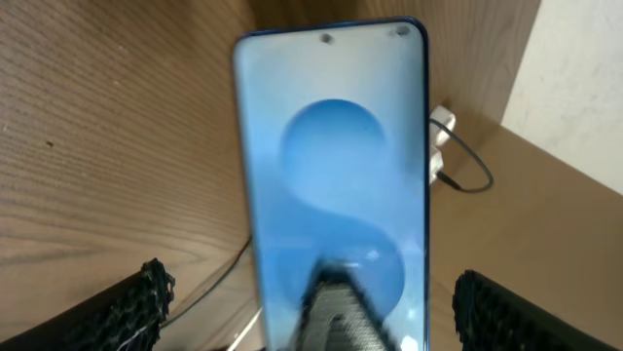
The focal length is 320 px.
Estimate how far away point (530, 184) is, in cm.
76.1
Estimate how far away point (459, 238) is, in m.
0.78
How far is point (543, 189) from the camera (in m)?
0.75
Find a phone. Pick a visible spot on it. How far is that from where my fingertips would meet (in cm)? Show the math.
Where the fingertips would meet: at (310, 288), depth ≈ 9.5 cm
Phone: at (332, 79), depth ≈ 11.3 cm
Ahead = object depth - fingertip depth = 11.3 - 9.5 = 1.8 cm
Right of the fingertips ≈ 0.8 cm
Down from the fingertips ≈ -6.8 cm
Straight-line distance = √(ahead² + right² + down²) = √(1.8² + 0.8² + (-6.8)²) = 7.1 cm
